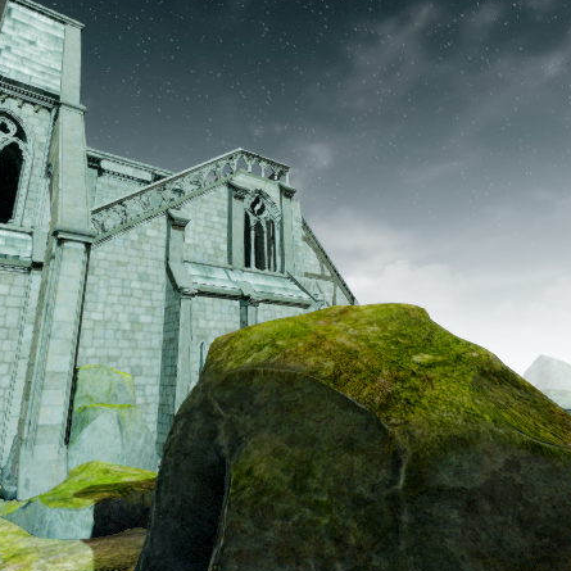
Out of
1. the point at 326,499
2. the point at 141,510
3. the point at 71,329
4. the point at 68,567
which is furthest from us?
the point at 71,329

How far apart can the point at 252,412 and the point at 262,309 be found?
14.1 meters

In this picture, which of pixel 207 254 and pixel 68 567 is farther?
pixel 207 254

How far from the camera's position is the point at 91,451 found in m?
9.62

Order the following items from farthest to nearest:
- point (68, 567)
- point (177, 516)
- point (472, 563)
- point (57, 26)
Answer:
1. point (57, 26)
2. point (68, 567)
3. point (177, 516)
4. point (472, 563)

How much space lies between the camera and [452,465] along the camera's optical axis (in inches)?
135

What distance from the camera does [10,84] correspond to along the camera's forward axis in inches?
525

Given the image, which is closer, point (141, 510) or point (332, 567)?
point (332, 567)

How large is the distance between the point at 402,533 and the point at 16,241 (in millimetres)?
13849

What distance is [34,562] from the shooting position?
549 centimetres

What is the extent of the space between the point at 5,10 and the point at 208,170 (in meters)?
10.8

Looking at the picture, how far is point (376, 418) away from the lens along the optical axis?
12.8 feet

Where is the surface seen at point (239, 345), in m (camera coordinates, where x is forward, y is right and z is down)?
(6.01, -0.69, 0.83)

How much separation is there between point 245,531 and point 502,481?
2052 millimetres

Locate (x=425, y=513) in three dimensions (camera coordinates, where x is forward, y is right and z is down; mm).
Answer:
(3250, 980, 1607)

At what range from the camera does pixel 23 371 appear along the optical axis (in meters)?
11.9

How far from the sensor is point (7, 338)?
1198 centimetres

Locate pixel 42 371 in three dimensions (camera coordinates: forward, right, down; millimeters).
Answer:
(8912, -5366, 1853)

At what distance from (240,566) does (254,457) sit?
919 mm

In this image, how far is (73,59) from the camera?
16110 millimetres

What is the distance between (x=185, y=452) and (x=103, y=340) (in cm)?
1138

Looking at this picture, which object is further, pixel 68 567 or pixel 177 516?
pixel 68 567

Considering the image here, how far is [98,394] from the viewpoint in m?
10.9
